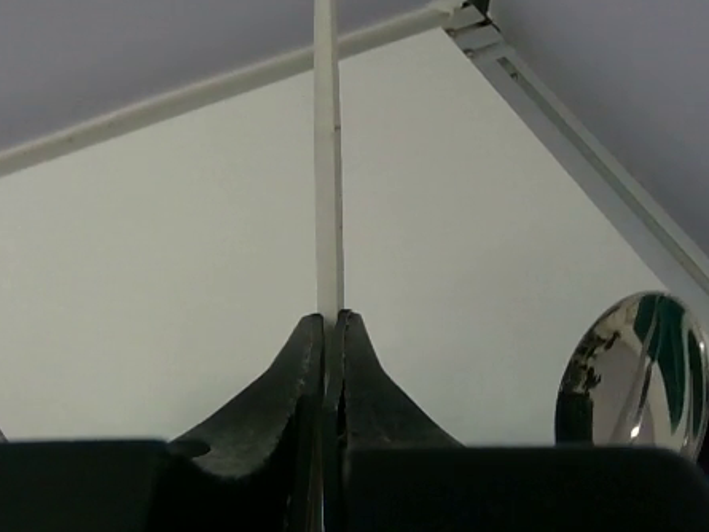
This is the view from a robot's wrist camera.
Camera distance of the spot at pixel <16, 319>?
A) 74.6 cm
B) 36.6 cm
B) 36.6 cm
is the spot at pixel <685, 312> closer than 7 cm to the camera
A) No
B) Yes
A) No
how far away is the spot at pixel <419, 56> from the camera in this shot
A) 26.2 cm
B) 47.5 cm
B) 47.5 cm
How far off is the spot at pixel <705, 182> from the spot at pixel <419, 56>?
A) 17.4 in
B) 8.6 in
B) 8.6 in
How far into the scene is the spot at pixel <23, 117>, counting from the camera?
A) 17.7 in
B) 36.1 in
A) 17.7 in
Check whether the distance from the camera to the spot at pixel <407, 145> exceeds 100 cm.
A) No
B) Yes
A) No
